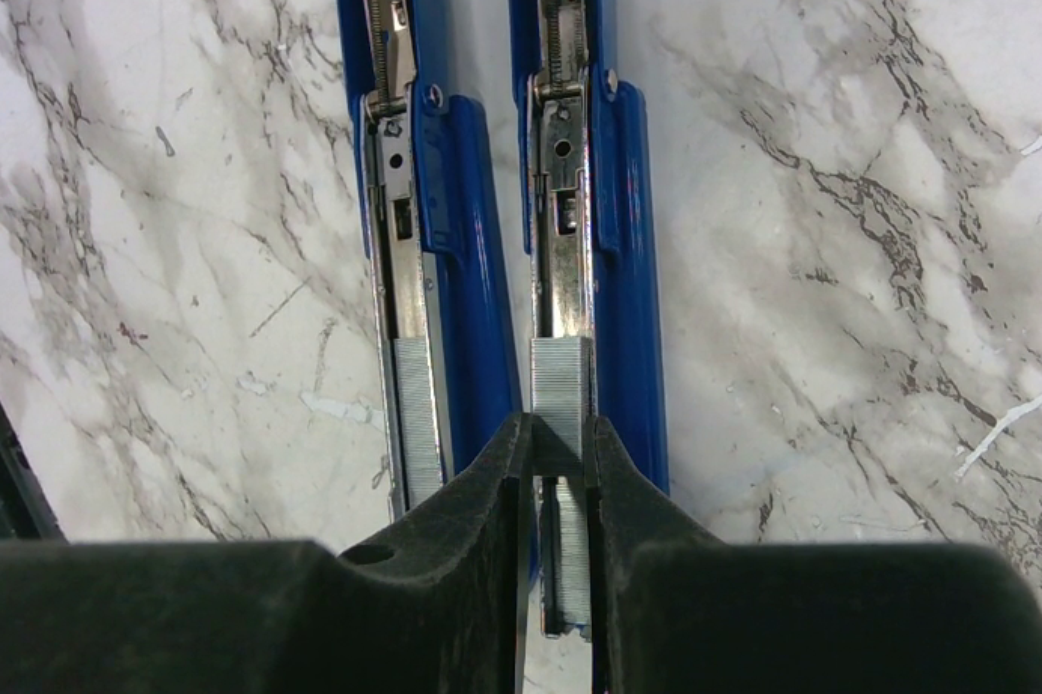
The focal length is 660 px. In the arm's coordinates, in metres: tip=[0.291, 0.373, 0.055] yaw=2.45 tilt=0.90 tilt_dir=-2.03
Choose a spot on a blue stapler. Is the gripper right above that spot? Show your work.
Blue stapler: at (422, 154)
Going straight down, the gripper lands at: (608, 411)
Offset right in the picture ≈ -0.041 m
Offset up in the picture ≈ 0.069 m
Picture right, in the arm's axes = (cos(yaw), sin(yaw)) = (cos(2.45), sin(2.45)) = (-0.770, 0.638)
Picture up, in the arm's axes = (-sin(yaw), cos(yaw)) = (-0.638, -0.770)
Move = offset right × picture right + offset up × picture up = -0.041 × (-0.770, 0.638) + 0.069 × (-0.638, -0.770) = (-0.012, -0.079) m
New position = tip + move = (0.291, 0.373) + (-0.012, -0.079) = (0.279, 0.294) m
Length of the move = √((-0.012)² + (-0.079)²) = 0.080 m
Lined up (within 0.02 m)? 0.080 ≥ 0.02, so no
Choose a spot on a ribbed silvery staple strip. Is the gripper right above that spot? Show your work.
Ribbed silvery staple strip: at (422, 462)
Going straight down, the gripper lands at: (608, 411)
Offset right in the picture ≈ -0.044 m
Offset up in the picture ≈ -0.012 m
Picture right, in the arm's axes = (cos(yaw), sin(yaw)) = (cos(2.45), sin(2.45)) = (-0.770, 0.638)
Picture up, in the arm's axes = (-sin(yaw), cos(yaw)) = (-0.638, -0.770)
Move = offset right × picture right + offset up × picture up = -0.044 × (-0.770, 0.638) + (-0.012) × (-0.638, -0.770) = (0.042, -0.019) m
New position = tip + move = (0.291, 0.373) + (0.042, -0.019) = (0.333, 0.354) m
Length of the move = √(0.042² + (-0.019)²) = 0.046 m
Lined up (within 0.02 m)? 0.046 ≥ 0.02, so no
